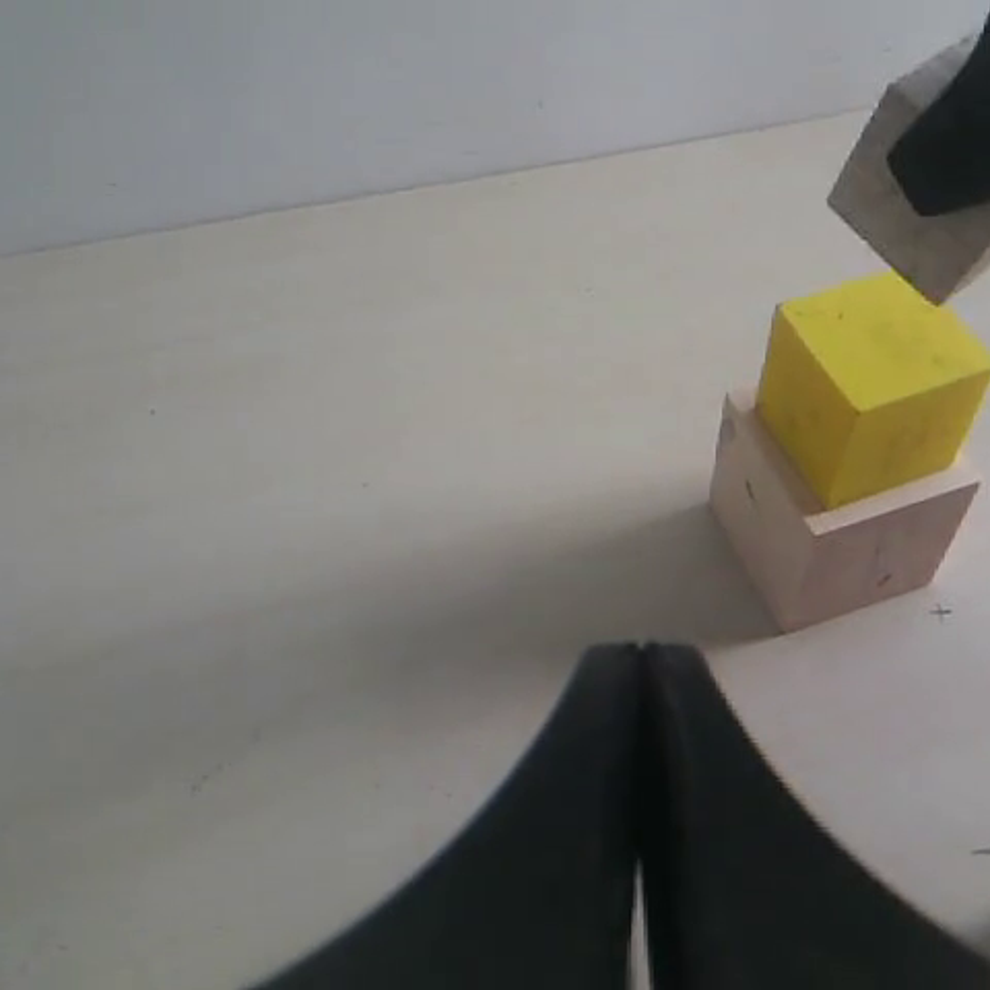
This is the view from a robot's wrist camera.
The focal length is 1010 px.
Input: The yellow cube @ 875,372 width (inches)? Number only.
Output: 3.6
